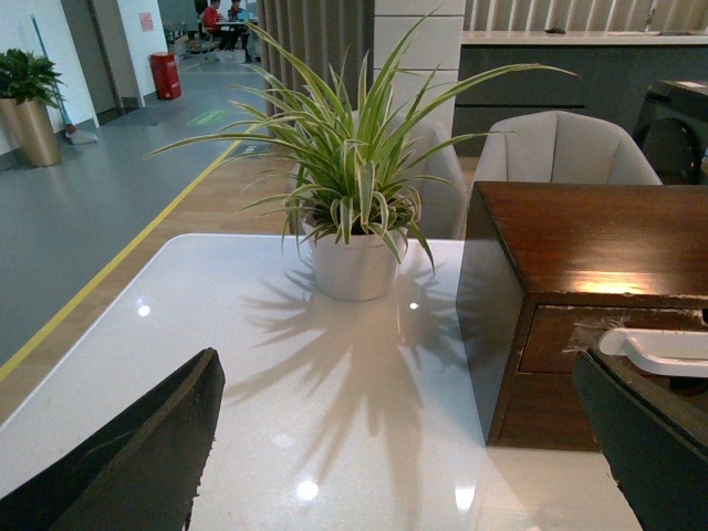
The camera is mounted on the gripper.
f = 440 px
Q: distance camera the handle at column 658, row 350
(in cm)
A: about 36.5 cm
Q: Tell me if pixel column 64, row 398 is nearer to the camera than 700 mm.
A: yep
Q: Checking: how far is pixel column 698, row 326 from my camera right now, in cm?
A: about 36.8 cm
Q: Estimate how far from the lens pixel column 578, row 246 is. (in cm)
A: about 44.1 cm
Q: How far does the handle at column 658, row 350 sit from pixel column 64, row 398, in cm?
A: about 65.0 cm
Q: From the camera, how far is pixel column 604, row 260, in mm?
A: about 416 mm
